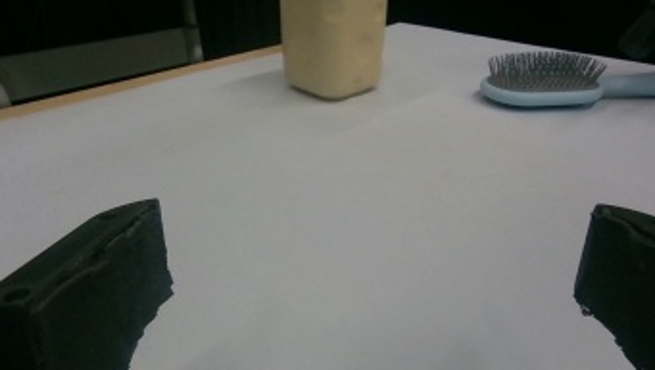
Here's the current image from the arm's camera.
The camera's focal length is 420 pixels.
Camera distance of the spot at (308,50) in cm?
40.0 cm
Estimate how far from the lens the cup located at (333,31) is. Answer in cm.
38.0 cm
If I'm looking through this camera, how far away is the hairbrush located at (577,79) in cm?
41.3 cm
Depth check: which is nearer the camera, the spot at (435,236) or the spot at (613,171)?
the spot at (435,236)
